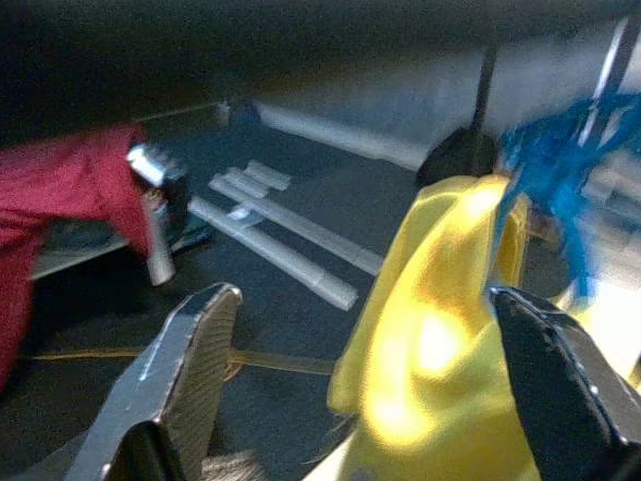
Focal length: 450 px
In the real scene, the surface at [105, 50] and the surface at [509, 300] are separated by 9 centimeters, point to point.
Of the two, the surface at [583, 394] and the surface at [509, 300], the one nearest the camera is the surface at [583, 394].
Comparing how far the surface at [303, 449] and the surface at [105, 50] are from the camera, the nearer is the surface at [105, 50].
Measured from the camera, the surface at [592, 447] is 7 centimeters away.
The camera is separated from the surface at [219, 37] by 8 centimeters.
The photo places the surface at [113, 418] at a depth of 7 centimeters.
The direct distance between the surface at [219, 37] and the surface at [303, 449] works out to 96 centimeters.
